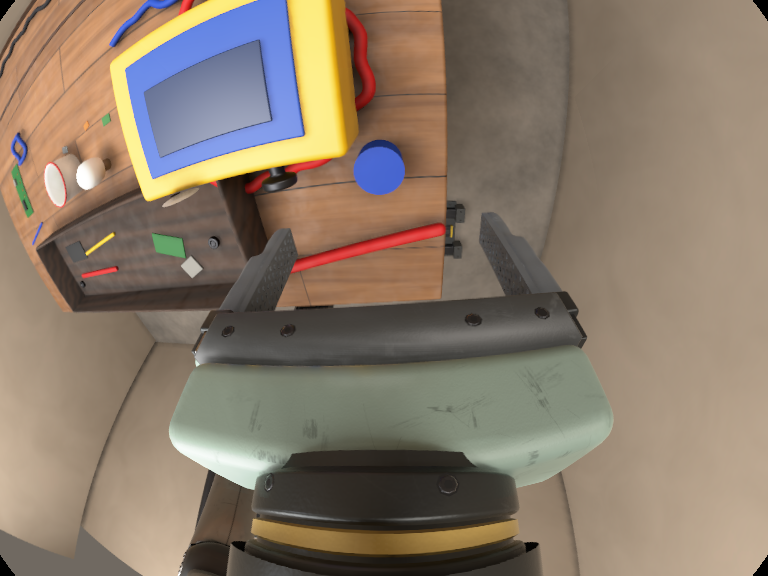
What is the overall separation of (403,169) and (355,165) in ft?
0.208

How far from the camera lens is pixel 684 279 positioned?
0.449 m

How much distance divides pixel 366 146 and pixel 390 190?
0.256ft

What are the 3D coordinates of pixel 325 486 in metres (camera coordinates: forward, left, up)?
(0.036, 0.009, -0.031)

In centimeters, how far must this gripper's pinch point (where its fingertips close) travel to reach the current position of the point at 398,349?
10.5

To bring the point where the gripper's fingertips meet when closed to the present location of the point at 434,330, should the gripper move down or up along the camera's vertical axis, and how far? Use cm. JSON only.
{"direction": "down", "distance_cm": 4.3}

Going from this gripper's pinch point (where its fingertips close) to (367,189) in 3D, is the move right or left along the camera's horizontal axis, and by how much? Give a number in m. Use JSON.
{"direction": "left", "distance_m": 0.024}

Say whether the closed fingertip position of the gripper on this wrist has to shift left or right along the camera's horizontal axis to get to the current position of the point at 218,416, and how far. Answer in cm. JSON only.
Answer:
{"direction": "left", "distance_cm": 4.0}

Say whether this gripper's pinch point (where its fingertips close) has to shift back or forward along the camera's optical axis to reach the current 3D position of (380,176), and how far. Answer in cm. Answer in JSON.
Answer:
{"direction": "forward", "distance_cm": 19.4}

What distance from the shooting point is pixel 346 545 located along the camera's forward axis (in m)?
0.028

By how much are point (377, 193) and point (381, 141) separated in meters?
0.080

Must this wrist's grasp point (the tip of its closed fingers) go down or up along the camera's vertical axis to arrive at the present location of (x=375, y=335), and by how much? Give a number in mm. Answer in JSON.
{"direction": "down", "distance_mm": 44}

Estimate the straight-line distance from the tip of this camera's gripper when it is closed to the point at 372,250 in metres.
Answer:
0.317

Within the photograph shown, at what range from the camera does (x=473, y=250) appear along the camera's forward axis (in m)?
1.355

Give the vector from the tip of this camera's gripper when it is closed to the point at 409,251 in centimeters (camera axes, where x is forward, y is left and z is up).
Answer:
(34.0, -4.5, 3.3)

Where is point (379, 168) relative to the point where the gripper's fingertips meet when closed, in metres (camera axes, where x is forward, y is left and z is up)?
(0.187, 0.007, 0.125)

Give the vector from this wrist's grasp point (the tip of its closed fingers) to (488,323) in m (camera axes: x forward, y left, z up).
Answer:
(-0.091, -0.026, -0.041)

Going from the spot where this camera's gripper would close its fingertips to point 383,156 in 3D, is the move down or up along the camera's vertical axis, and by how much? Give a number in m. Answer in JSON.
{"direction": "up", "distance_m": 0.138}

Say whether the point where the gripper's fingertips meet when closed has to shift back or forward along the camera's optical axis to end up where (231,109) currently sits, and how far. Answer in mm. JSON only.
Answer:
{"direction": "forward", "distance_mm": 55}

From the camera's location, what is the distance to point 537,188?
44.27 inches
